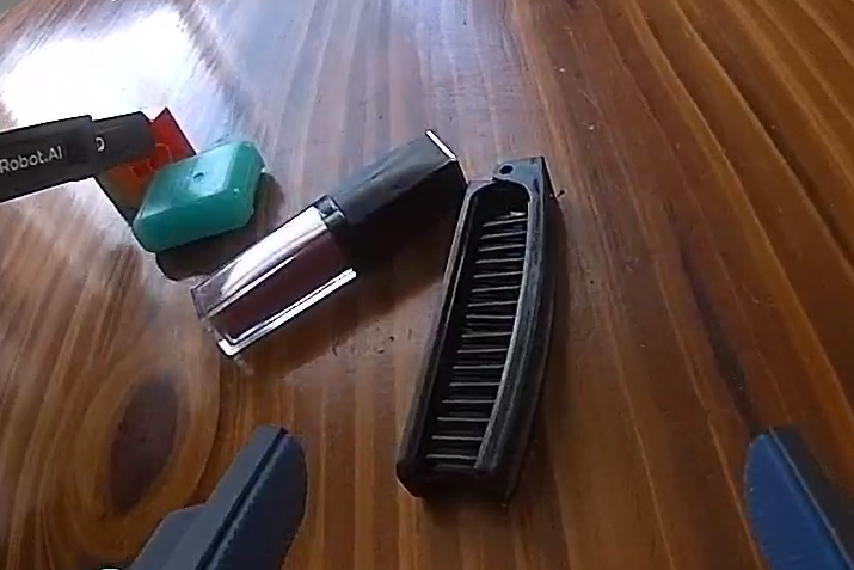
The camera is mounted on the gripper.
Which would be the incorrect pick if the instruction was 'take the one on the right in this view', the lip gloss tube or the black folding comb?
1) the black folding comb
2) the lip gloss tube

2

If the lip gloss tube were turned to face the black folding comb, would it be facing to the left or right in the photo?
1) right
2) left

1

